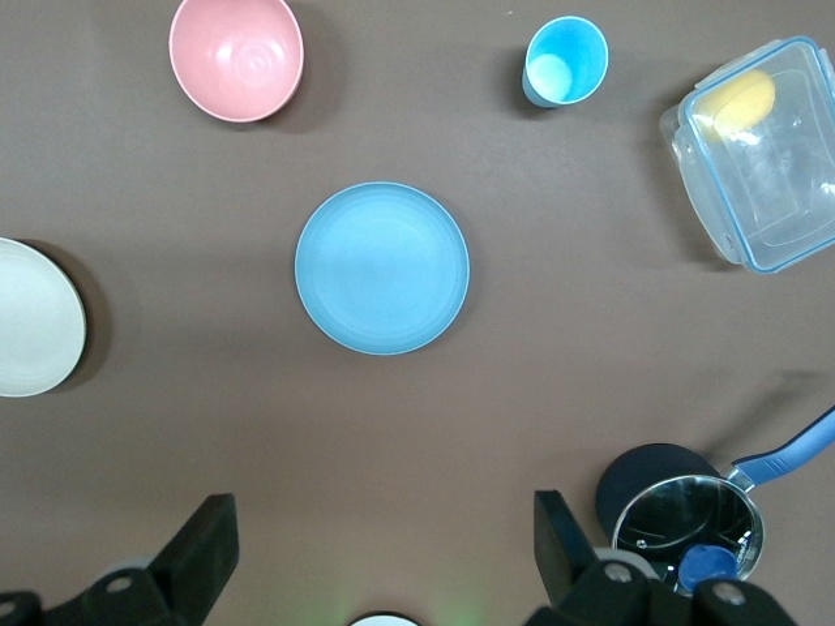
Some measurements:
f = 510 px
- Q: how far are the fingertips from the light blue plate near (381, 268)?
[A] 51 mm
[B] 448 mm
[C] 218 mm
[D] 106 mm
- [B] 448 mm
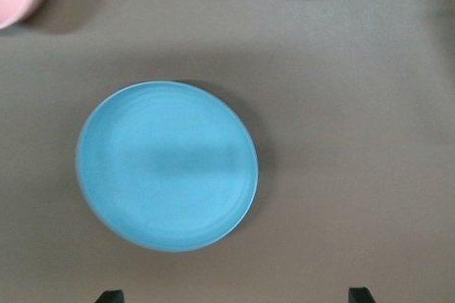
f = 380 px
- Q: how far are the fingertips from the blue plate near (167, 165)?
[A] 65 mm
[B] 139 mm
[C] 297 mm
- [C] 297 mm
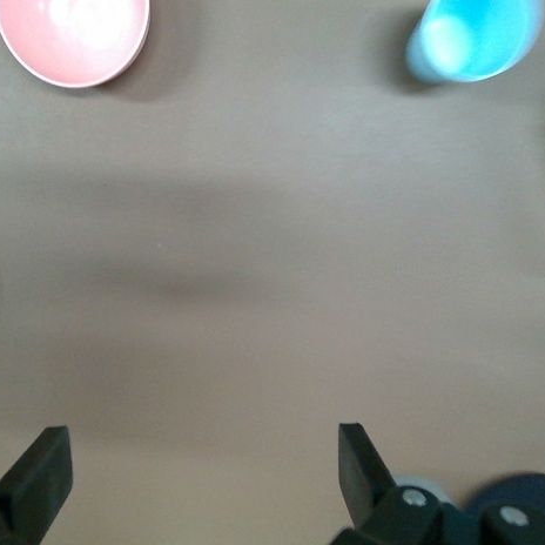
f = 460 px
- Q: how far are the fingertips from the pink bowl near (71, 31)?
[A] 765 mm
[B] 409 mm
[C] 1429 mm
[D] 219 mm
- [B] 409 mm
